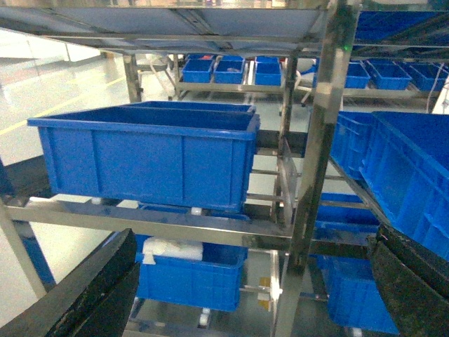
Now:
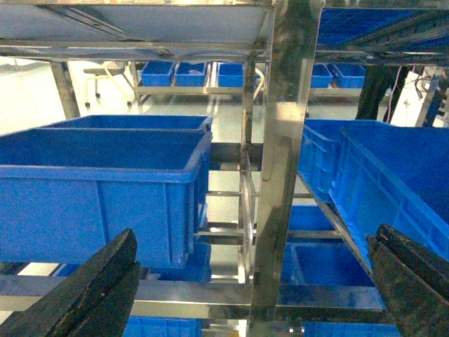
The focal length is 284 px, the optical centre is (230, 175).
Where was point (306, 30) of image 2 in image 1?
[346, 27]
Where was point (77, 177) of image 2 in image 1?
[168, 132]
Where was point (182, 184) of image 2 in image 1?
[244, 142]
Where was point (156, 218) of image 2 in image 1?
[222, 168]
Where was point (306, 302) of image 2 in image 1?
[335, 239]
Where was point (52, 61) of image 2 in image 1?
[125, 53]
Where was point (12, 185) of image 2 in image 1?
[120, 137]
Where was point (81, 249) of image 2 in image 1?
[162, 190]
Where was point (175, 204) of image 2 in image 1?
[237, 157]
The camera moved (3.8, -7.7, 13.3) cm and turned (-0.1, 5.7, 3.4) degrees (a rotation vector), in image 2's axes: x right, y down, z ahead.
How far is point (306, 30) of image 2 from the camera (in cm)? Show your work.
Match in image 1: (346, 27)
Lens distortion: small
With the camera's turn undone = (346, 27) rotated by (0.1, -5.7, -3.4) degrees = (306, 26)
Parallax in y = 26 - 30 = -4 px, too small to triangulate
Depth by eye ~ 22.4 cm
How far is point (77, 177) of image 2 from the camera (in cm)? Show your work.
Match in image 1: (168, 132)
Lens distortion: small
With the camera's turn undone = (168, 132) rotated by (0.1, -5.7, -3.4) degrees = (135, 135)
Parallax in x = 135 - 77 = 58 px
Pixels from centre = 135 - 230 = -95 px
Depth = (focal length * move right - pixels from centre * move ahead) / parallax = (284 * 3.8 - (-95) * 13.3) / 58 = (1079.2 - (-1263.5)) / 58 = 2342.7 / 58 = 40.4 cm
